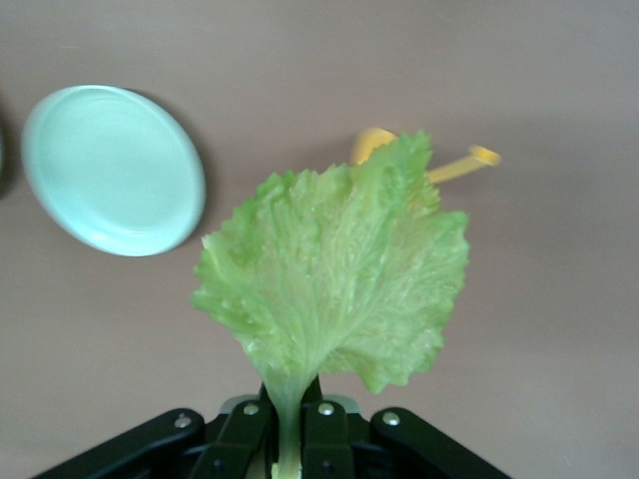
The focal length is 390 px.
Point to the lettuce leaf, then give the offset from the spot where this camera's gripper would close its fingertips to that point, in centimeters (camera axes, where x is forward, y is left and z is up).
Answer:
(333, 269), offset (-4.1, -1.5, 5.1)

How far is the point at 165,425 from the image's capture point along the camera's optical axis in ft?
0.353

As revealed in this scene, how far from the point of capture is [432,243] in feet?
0.425

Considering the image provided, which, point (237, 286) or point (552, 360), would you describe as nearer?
point (237, 286)

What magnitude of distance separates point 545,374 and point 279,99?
1.665 feet

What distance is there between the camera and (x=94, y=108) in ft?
1.373

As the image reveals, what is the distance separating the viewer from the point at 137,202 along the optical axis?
468 mm

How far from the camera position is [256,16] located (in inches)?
14.85

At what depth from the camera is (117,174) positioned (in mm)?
454

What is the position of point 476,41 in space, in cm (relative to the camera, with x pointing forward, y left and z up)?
(37.0, -15.0, 19.3)

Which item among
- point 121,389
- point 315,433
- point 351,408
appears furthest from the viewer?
point 121,389

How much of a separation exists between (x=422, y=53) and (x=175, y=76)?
0.843ft

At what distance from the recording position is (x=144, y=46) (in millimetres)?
398

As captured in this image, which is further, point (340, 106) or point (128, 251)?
point (128, 251)

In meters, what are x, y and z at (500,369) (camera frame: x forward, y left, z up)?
(0.537, -0.250, -0.180)

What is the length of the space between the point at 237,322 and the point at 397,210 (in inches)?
2.44

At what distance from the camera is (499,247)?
0.457m

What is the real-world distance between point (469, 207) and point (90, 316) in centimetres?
54.2
